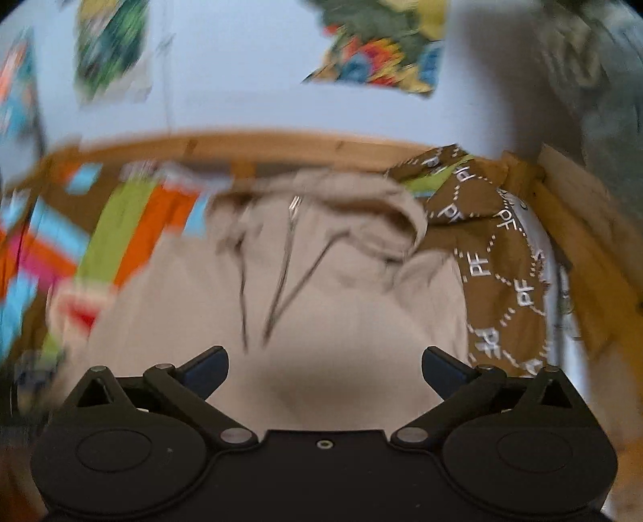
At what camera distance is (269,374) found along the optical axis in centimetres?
33.5

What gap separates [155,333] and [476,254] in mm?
439

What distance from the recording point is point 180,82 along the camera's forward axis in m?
0.476

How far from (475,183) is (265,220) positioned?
30.3 cm

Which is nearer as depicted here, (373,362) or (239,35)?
(373,362)

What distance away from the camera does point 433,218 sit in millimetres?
385

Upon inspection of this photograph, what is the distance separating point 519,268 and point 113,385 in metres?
0.389

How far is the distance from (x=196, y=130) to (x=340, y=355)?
48.2 centimetres

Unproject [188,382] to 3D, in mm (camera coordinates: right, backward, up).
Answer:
(-48, -93, -37)

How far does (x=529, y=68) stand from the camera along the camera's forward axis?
36.3cm

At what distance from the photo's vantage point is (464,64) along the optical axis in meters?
0.402

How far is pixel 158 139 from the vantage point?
496mm

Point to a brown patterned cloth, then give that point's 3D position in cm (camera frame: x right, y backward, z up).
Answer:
[494, 273], at (21.0, -32.9, 0.4)

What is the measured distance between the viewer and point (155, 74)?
1.499ft

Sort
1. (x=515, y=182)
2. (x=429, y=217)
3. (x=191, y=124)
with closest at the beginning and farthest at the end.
(x=429, y=217)
(x=515, y=182)
(x=191, y=124)

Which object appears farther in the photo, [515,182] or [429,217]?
[515,182]

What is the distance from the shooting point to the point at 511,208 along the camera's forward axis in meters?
0.338

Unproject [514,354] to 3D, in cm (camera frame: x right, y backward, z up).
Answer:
(21.4, -28.2, -8.8)
